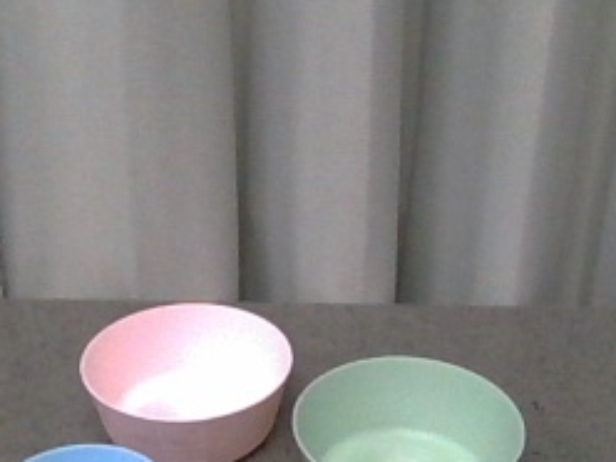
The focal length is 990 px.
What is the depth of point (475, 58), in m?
0.65
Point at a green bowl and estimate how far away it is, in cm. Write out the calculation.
Pixel: (411, 443)
Edges: (301, 452), (522, 452)
Size in the image = 522 - 301 = 221 px
Actual size: about 11.4 cm
Depth = focal length * actual size / size in the image = 990 * 11.4 / 221 = 51.1 cm
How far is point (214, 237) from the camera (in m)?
0.69
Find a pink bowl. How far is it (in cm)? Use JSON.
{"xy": [185, 381], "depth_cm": 60.9}
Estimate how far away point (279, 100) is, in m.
0.66
